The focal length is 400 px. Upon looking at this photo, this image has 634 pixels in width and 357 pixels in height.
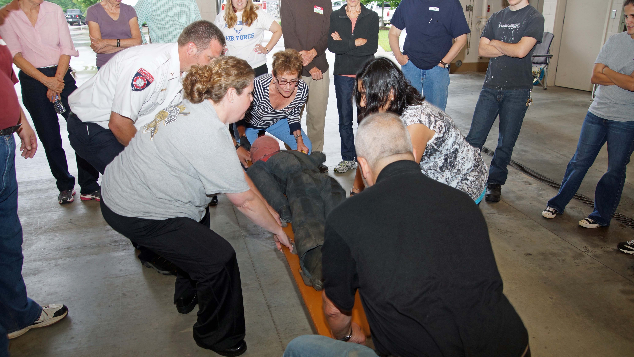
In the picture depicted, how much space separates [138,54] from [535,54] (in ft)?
25.7

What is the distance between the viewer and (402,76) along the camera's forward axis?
2.06m

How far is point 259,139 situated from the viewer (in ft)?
9.85

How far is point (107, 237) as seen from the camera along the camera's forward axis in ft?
10.2

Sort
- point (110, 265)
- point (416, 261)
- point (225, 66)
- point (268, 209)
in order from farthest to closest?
point (110, 265) > point (268, 209) > point (225, 66) > point (416, 261)

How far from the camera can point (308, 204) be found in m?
2.18

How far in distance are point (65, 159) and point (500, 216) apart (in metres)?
3.88

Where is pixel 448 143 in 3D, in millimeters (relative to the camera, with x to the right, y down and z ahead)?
(649, -170, 1961)

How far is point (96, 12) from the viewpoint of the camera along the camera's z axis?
381cm

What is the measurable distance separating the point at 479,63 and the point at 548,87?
2250 millimetres

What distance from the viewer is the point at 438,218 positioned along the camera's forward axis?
1.06 m

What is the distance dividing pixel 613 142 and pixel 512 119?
0.75 metres

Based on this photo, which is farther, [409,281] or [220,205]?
[220,205]

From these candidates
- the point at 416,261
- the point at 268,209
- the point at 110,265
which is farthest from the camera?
the point at 110,265

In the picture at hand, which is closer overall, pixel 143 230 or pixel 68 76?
pixel 143 230

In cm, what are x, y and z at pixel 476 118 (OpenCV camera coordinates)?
(139, -53, 348)

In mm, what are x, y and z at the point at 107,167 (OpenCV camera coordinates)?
(-1031, -54, 1963)

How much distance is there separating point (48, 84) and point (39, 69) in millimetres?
199

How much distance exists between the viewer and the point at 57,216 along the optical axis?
3.45 metres

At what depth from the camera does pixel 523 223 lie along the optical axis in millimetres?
3176

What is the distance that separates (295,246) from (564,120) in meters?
5.46

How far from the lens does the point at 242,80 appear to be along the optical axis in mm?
1729

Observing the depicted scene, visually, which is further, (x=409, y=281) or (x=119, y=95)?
(x=119, y=95)
